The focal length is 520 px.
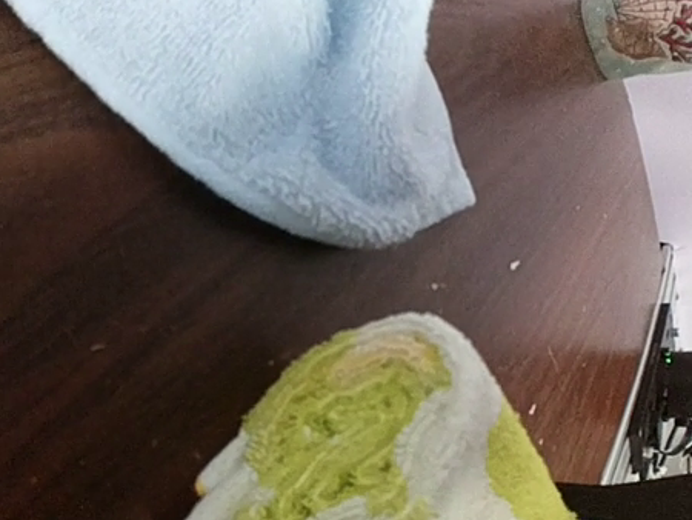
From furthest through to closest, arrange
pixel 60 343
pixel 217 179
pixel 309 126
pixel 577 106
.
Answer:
pixel 577 106, pixel 309 126, pixel 217 179, pixel 60 343

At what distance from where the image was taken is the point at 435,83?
165mm

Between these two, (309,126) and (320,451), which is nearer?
(320,451)

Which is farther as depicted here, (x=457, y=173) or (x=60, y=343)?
(x=457, y=173)

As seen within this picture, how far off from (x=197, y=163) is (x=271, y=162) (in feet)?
0.06

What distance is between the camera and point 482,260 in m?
0.19

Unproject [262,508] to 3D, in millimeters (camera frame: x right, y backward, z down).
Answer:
(-15, -84, 44)

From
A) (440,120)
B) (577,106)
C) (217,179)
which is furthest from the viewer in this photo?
(577,106)

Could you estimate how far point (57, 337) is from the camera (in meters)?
0.08

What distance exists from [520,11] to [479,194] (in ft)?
0.45

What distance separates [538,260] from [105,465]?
20.1 centimetres

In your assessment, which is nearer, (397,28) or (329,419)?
(329,419)

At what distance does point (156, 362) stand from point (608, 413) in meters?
0.31

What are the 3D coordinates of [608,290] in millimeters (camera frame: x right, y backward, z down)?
(174, -314, 17)

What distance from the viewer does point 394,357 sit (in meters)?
0.10

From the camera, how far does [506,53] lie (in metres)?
0.23

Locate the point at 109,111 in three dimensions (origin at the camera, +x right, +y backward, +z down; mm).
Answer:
(-45, -91, -29)

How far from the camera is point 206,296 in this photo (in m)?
0.10

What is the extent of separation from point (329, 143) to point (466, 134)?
86mm

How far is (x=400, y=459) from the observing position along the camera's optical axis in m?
0.08

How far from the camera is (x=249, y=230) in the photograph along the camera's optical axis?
0.11 meters

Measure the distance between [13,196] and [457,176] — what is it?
5.21 inches

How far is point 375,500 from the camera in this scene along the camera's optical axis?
3.13 inches
